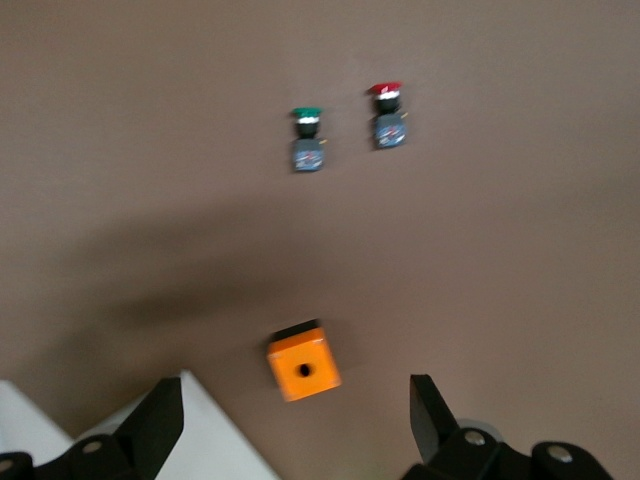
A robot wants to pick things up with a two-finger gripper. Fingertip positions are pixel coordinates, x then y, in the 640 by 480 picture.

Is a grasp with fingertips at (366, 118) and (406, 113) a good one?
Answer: Yes

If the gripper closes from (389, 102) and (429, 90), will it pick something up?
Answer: No

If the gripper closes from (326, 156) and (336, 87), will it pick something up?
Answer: No

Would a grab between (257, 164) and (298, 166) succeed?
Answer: No

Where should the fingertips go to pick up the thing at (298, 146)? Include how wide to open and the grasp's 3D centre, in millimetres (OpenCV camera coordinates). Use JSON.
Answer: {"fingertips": [[286, 139], [328, 140]], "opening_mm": 54, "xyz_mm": [-19, -133, 507]}

